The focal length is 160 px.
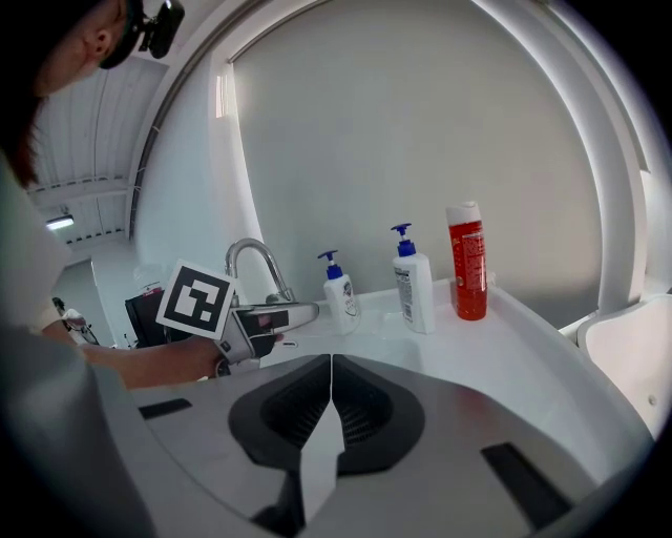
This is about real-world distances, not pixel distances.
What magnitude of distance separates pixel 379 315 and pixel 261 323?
28.6 centimetres

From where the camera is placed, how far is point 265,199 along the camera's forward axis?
0.608m

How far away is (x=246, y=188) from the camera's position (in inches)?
24.42

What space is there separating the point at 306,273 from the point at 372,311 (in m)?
0.328

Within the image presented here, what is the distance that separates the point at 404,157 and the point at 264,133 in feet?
1.965

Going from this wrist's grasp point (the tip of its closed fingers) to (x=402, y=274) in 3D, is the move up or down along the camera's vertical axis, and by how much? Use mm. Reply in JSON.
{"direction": "up", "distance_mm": 48}

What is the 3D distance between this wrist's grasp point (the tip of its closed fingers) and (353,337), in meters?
0.244

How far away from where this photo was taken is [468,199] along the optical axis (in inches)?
14.78

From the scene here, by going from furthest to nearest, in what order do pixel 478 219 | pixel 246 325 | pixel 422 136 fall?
pixel 422 136 → pixel 478 219 → pixel 246 325

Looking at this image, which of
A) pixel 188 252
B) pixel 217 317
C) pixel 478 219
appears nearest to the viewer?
pixel 217 317

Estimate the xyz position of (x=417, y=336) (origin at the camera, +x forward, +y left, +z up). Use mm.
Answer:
(266, -152, -121)

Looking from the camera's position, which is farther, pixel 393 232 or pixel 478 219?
pixel 393 232

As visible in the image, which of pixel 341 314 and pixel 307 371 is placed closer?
pixel 307 371

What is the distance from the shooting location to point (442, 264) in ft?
1.478

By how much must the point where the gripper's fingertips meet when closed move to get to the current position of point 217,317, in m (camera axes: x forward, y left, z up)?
(0.021, 0.105, 0.010)

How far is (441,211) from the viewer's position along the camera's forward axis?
0.415 m

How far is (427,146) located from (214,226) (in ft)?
2.682

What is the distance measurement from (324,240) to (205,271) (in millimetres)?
460

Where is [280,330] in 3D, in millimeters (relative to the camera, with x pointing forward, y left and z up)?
(186, 69, -73)

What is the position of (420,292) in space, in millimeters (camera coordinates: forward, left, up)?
(251, -144, -35)

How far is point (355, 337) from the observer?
0.327m

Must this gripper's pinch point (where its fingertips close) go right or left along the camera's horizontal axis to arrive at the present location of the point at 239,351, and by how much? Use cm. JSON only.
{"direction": "left", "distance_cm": 9.0}

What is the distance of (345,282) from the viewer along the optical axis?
316mm

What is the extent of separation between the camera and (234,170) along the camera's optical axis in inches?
22.79

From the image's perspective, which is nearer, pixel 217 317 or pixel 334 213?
pixel 217 317

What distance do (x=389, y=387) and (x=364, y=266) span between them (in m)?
0.490

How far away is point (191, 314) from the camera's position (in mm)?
113
